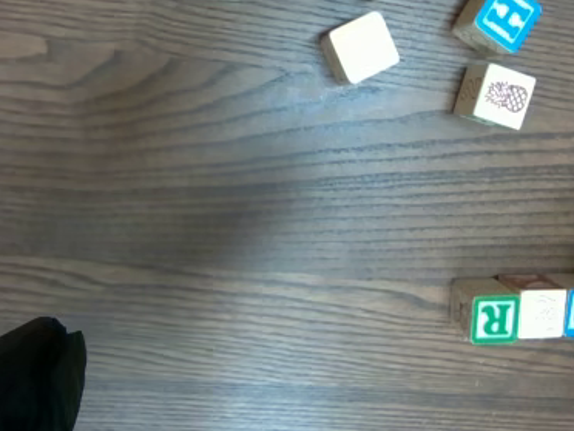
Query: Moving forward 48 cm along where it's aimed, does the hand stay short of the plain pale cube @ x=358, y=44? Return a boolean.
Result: False
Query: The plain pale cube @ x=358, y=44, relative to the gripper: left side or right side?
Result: right
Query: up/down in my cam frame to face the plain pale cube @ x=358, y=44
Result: up
